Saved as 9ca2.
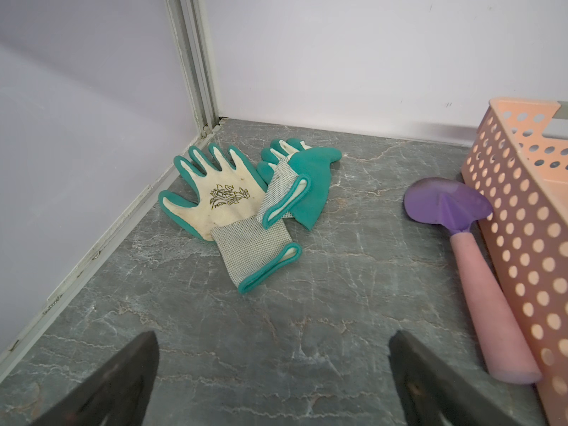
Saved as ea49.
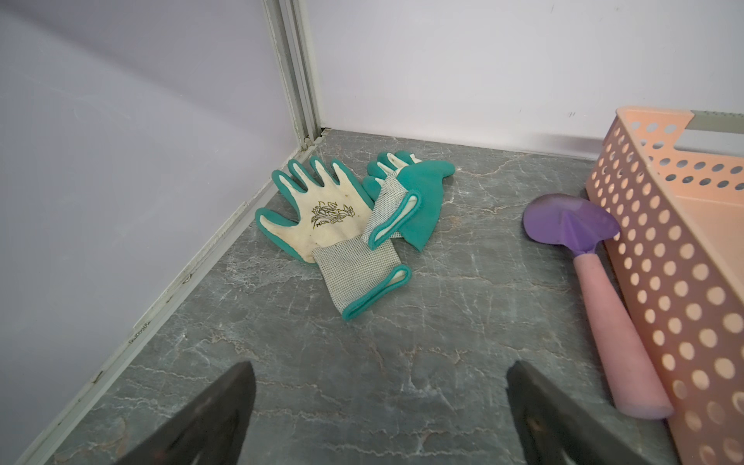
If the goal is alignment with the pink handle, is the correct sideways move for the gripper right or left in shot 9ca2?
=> Right.
